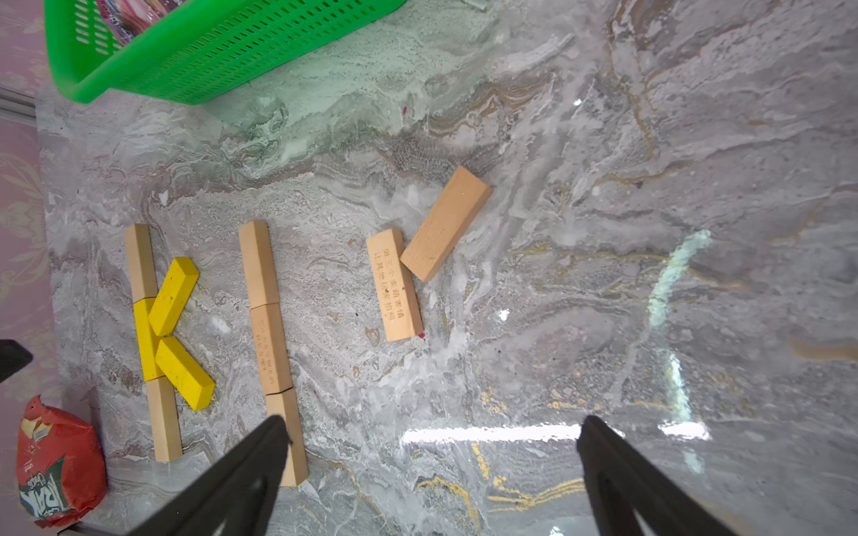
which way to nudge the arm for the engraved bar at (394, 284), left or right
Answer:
Left.
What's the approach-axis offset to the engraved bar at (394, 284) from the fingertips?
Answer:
Roughly 127 millimetres.
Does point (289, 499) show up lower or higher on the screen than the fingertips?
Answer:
Lower.
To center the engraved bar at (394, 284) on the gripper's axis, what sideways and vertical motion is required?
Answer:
27 millimetres to the left, then 23 millimetres down.
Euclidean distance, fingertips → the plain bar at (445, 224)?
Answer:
Roughly 131 millimetres.
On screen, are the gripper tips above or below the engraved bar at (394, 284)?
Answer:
Below.
